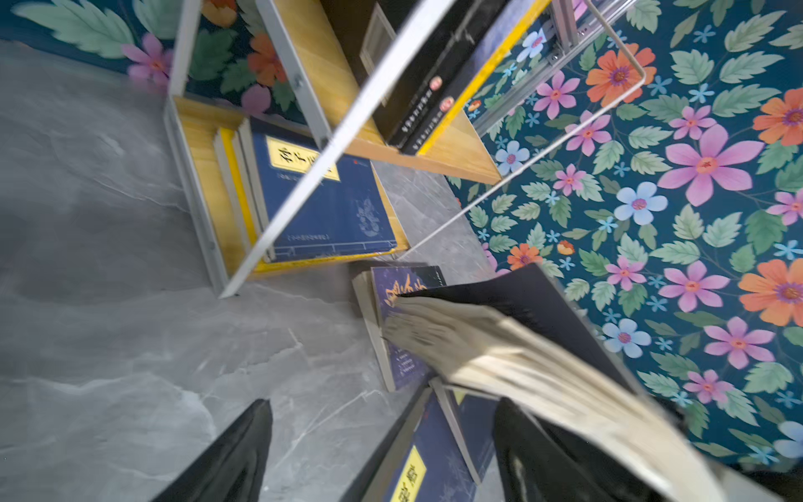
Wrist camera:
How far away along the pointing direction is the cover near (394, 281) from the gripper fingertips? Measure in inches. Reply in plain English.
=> The approach depth from the fingertips to the cover near (394, 281) is about 11.4 in.
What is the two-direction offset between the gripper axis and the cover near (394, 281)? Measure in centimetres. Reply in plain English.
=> The in-plane displacement from the gripper axis to the cover near (394, 281) amounts to 1.7 cm right and 13.0 cm down.
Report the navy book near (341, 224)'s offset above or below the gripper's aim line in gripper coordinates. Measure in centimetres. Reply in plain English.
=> In the tool frame, the vertical correction needed to align with the navy book near (341, 224) is 2.9 cm down.
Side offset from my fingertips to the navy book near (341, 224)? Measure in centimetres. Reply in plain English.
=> The off-center distance of the navy book near (341, 224) from the gripper centerline is 4.7 cm left.
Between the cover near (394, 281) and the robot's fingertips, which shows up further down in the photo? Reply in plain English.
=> In the photo, the robot's fingertips appear further down.
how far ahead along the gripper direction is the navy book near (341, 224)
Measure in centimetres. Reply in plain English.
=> Along the gripper's pointing direction, the navy book near (341, 224) lies ahead of the fingertips by 24.3 cm.
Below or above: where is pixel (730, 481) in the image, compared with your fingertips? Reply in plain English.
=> In the image, pixel (730, 481) is below the fingertips.
